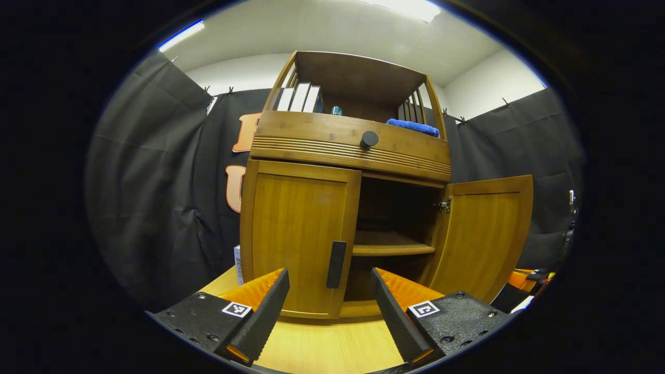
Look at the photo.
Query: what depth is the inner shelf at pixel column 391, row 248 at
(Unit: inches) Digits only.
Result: 16.6
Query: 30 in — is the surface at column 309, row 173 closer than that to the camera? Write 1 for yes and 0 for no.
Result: 1
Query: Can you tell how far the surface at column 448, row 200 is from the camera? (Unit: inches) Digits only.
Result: 15.0
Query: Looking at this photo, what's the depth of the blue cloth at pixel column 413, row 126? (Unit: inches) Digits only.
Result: 17.1
